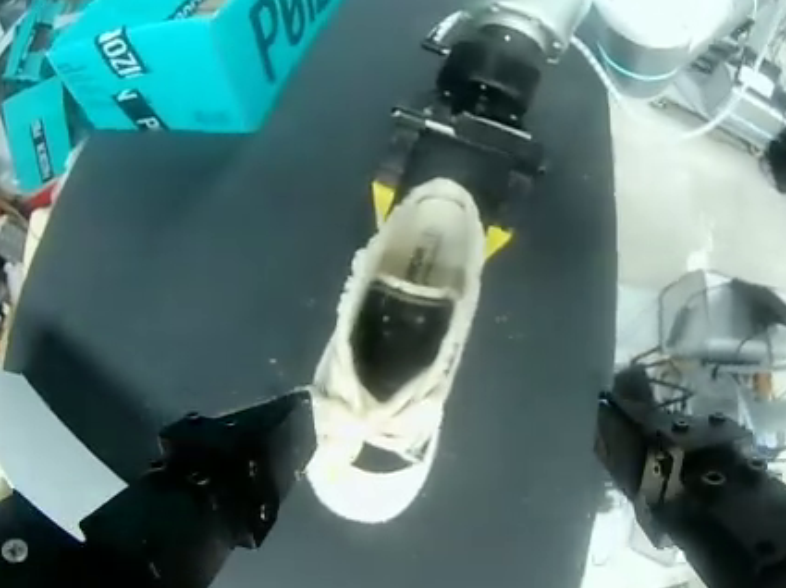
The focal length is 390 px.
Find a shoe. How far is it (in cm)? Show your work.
Pixel: (387, 370)
Opposite edges: (334, 331), (457, 366)
Size in the image = √((457 − 334)² + (366 − 331)²) = 128 px
True size ≈ 7.4 cm
Distance from the camera = focal length × true size ÷ size in the image = 390 × 7.4 ÷ 128 = 22.5 cm
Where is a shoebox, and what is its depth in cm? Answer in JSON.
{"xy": [189, 43], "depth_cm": 23.5}
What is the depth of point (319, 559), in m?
0.23
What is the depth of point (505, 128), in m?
0.29
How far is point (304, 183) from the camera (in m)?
0.35
